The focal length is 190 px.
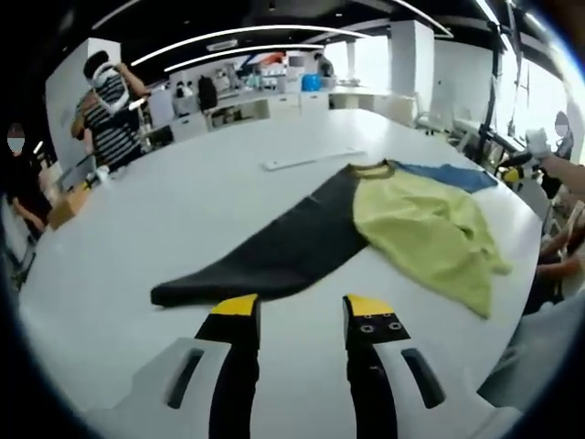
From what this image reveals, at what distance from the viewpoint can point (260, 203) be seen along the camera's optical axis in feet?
1.164

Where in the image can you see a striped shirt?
(110, 110)

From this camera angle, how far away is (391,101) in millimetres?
2468

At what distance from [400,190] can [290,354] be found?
13.79 inches

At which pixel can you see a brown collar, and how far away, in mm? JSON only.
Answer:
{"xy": [370, 168], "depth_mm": 430}

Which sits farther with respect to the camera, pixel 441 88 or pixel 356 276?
pixel 441 88

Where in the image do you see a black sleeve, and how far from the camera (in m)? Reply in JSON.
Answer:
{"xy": [274, 252], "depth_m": 0.261}

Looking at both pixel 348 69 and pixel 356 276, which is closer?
pixel 356 276

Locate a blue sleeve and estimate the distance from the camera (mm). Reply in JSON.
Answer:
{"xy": [448, 174], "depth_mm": 411}

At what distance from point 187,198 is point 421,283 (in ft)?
1.542

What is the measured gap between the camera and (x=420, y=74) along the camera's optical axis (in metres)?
2.544

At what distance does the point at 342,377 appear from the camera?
138mm

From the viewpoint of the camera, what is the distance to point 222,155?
1.823 ft

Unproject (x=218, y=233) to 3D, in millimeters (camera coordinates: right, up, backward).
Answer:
(-136, -30, -300)

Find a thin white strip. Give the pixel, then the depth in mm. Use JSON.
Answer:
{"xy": [311, 161], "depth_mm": 477}

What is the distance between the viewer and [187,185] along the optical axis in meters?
0.435

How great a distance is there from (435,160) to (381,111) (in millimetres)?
2632

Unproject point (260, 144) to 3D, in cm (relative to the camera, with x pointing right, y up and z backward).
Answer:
(-12.8, 23.0, -59.7)

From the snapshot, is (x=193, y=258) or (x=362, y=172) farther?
(x=362, y=172)

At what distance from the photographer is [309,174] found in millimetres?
428

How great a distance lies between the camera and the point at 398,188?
0.363 m

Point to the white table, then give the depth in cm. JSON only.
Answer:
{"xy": [183, 210], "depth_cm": 35.5}

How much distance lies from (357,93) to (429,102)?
2.107 m
